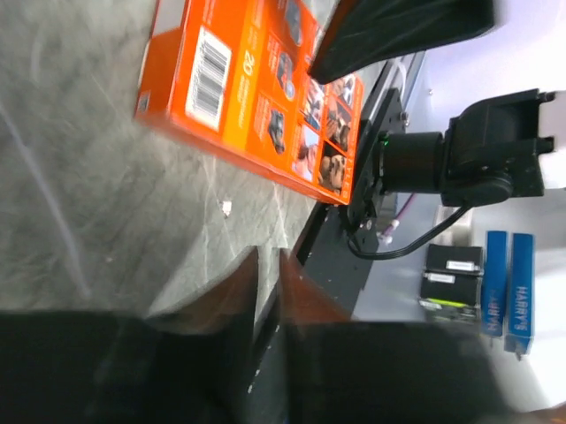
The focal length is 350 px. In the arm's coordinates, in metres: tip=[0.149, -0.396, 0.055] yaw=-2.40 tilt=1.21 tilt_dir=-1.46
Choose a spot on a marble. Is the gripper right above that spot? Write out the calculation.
Marble: pixel (115, 224)
Where the gripper would land: (196, 247)
Offset right in the picture ≈ -0.044 m
Offset up in the picture ≈ 0.013 m
Picture right, in the arm's axes = (cos(yaw), sin(yaw)) = (cos(-2.40), sin(-2.40)) = (-0.737, -0.675)
Picture up, in the arm's axes = (-sin(yaw), cos(yaw)) = (0.675, -0.737)
Move = offset right × picture right + offset up × picture up = -0.044 × (-0.737, -0.675) + 0.013 × (0.675, -0.737) = (0.041, 0.020) m
Target = tip + move = (0.149, -0.396) + (0.041, 0.020) = (0.190, -0.376) m
Distance to move = √(0.041² + 0.020²) = 0.046 m
Lined up (within 0.02 m)? 0.046 ≥ 0.02, so no
